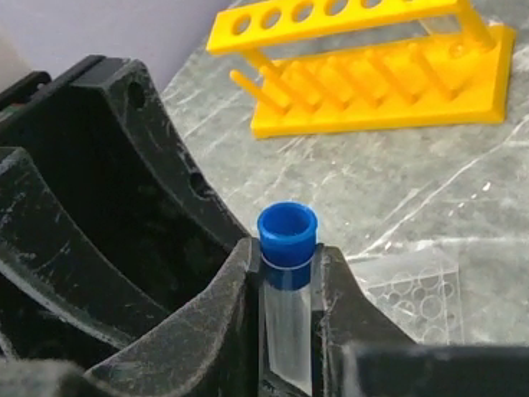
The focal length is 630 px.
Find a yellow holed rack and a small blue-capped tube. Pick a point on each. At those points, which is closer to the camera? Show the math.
Yellow holed rack: pixel (417, 82), depth ≈ 48.7 cm
Small blue-capped tube: pixel (285, 220), depth ≈ 14.2 cm
Depths: 14.2 < 48.7
Closer: small blue-capped tube
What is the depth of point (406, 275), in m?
0.440
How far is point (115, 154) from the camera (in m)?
0.173
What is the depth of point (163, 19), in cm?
69.1
